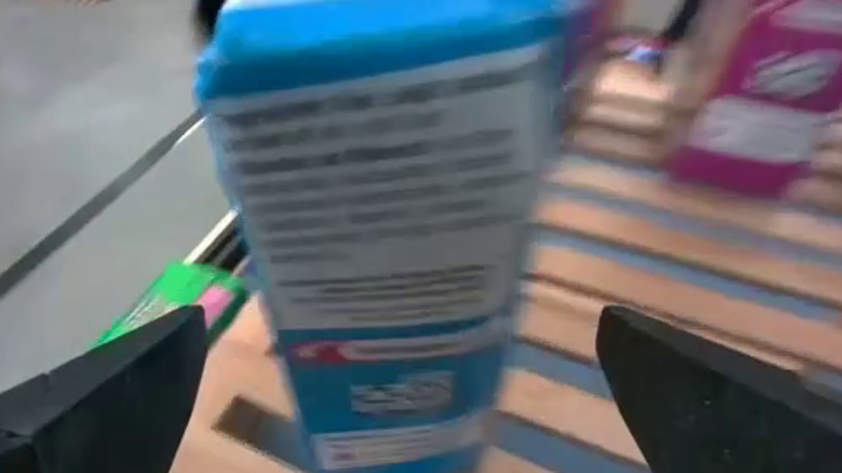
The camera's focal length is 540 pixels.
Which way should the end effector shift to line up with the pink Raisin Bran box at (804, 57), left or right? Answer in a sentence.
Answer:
With the gripper as reference, the pink Raisin Bran box at (804, 57) sits to the right.
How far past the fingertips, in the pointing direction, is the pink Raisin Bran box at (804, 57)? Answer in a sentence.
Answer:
Looking down the gripper's axis, the fingertips are behind the pink Raisin Bran box at (804, 57) by 7.7 cm.
